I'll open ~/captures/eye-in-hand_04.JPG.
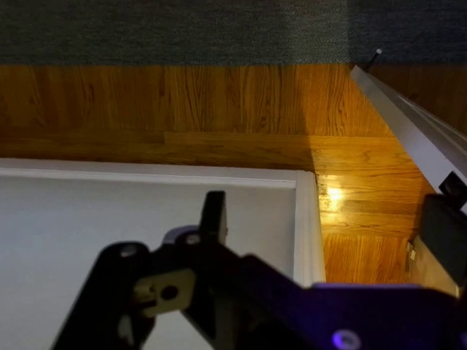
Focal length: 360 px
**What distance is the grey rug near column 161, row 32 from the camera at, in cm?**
around 129cm

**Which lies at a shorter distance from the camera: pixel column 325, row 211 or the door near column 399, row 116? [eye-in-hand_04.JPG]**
the door near column 399, row 116

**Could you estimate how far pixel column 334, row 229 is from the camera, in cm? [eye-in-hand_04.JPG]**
around 148cm

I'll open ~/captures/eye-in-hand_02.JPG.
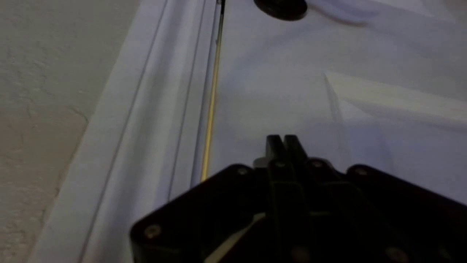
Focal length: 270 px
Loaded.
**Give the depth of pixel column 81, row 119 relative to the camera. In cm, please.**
around 17cm

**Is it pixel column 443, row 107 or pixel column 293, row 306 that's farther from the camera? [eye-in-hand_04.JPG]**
pixel column 443, row 107

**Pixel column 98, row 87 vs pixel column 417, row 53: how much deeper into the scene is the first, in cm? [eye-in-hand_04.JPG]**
around 27cm

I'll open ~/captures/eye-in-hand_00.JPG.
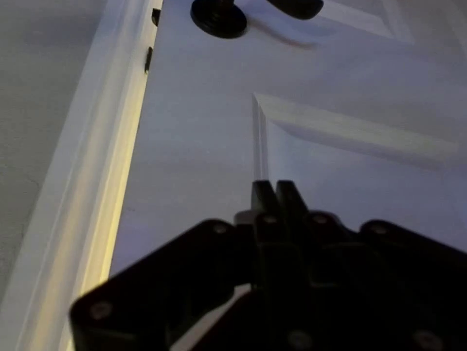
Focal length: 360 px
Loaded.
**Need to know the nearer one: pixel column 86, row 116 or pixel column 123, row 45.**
pixel column 86, row 116

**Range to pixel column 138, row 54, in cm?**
around 42cm

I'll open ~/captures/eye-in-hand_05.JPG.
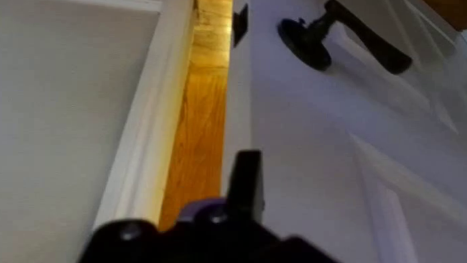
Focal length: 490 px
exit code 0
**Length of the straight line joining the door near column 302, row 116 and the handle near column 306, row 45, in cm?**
around 11cm

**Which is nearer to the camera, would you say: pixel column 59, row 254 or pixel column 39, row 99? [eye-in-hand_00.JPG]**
pixel column 59, row 254

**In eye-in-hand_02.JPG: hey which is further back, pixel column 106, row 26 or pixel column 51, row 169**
pixel column 106, row 26

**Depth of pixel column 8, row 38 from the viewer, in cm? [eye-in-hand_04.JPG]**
around 142cm

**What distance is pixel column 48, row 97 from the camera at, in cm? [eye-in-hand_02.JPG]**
around 18cm

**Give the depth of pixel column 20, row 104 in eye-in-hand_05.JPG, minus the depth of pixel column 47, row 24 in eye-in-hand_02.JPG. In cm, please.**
75cm

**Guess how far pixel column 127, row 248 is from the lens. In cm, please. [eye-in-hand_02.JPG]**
around 8cm

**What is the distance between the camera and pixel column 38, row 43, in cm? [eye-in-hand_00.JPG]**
around 41cm

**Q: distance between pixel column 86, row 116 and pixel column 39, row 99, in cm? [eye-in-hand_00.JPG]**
around 6cm

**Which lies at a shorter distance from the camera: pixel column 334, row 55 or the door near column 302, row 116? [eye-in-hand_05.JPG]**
the door near column 302, row 116

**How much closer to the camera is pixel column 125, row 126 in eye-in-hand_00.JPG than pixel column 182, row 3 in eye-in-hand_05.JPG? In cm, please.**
100cm

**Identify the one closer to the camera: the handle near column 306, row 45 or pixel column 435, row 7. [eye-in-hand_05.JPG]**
the handle near column 306, row 45

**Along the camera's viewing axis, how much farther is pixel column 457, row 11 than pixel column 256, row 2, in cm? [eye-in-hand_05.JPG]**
around 97cm

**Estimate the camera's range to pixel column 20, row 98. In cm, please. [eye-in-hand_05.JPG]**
around 98cm

